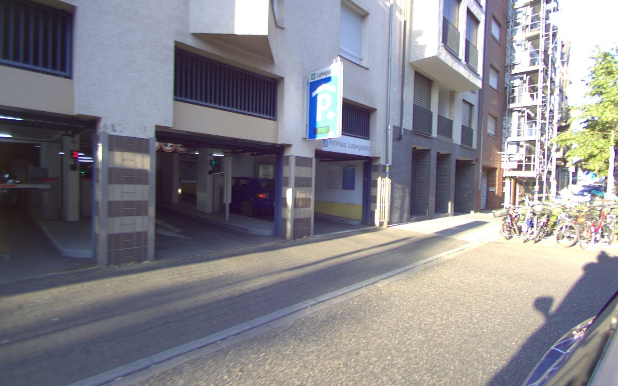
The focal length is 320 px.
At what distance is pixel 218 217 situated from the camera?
10082 mm

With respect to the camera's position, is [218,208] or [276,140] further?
[218,208]

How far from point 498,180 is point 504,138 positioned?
263cm

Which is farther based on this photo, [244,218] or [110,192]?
[244,218]

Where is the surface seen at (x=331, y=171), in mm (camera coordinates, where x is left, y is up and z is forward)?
(-1047, 671, 12416)

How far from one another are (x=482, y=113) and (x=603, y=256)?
1245cm

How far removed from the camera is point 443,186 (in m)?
15.2

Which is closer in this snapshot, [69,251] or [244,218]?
[69,251]

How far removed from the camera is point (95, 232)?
17.0 feet

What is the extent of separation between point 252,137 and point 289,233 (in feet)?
7.84

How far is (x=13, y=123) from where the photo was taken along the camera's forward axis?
6016mm

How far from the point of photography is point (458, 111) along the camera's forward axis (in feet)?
49.5

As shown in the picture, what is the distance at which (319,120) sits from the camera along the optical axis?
7574mm

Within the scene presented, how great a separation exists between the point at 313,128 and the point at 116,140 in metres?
4.23

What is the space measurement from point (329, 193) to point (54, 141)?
31.3 ft

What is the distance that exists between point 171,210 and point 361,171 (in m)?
7.29

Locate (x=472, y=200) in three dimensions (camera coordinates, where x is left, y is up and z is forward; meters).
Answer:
(-9.21, -0.59, 17.50)

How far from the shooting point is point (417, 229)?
33.6 ft

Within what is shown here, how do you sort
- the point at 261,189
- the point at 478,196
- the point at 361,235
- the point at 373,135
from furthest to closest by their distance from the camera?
the point at 478,196 > the point at 261,189 > the point at 373,135 > the point at 361,235

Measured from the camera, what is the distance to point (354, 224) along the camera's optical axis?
10771 mm

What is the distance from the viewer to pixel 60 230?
727 cm

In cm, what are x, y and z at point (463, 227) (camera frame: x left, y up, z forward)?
(-540, -126, 1092)

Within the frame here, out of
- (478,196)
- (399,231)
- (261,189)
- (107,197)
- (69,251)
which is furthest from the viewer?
(478,196)
